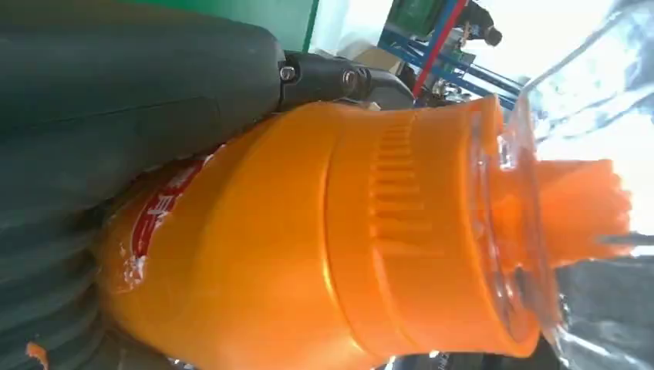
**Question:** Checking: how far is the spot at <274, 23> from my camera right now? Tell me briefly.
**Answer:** Relative to the camera, the spot at <274, 23> sits at a depth of 21.4in.

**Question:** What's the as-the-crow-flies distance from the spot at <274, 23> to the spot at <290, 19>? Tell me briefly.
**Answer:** The 3D distance between the spot at <274, 23> and the spot at <290, 19> comes to 2.0in.

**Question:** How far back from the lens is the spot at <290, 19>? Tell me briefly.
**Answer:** Seen from the camera, the spot at <290, 19> lies at a depth of 22.9in.

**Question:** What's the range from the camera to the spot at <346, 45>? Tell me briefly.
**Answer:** From where the picture was taken, the spot at <346, 45> is about 34.7in away.

